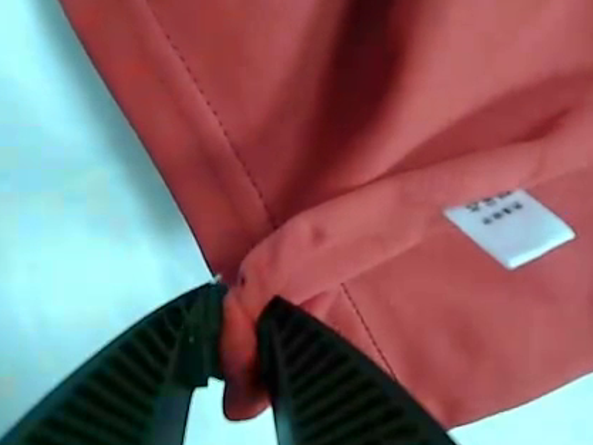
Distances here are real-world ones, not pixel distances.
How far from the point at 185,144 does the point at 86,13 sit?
0.033 m

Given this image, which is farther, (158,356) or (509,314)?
(509,314)

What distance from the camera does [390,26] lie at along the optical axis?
0.434 ft

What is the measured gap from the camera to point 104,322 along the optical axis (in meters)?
0.167

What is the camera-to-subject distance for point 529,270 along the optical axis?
166mm

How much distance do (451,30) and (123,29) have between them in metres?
0.066

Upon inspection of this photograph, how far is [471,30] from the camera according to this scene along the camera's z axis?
133 mm

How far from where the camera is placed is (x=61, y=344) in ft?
0.556

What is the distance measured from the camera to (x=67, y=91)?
5.50 inches

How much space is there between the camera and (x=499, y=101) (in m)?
0.145

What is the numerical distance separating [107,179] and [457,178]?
7.9cm

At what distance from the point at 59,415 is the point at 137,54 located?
0.073m

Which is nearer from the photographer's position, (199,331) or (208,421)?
(199,331)

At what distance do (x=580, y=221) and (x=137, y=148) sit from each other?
11.1 cm

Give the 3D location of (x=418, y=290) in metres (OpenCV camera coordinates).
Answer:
(0.030, 0.017, 0.161)

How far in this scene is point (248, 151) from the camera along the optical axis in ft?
0.448

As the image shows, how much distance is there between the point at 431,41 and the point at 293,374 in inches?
2.82

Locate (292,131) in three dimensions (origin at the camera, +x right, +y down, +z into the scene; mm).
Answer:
(-1, -19, 137)

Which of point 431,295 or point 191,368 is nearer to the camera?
point 191,368

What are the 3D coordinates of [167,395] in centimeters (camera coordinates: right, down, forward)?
(-2.0, 2.6, 9.8)

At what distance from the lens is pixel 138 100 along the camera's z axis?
131 millimetres
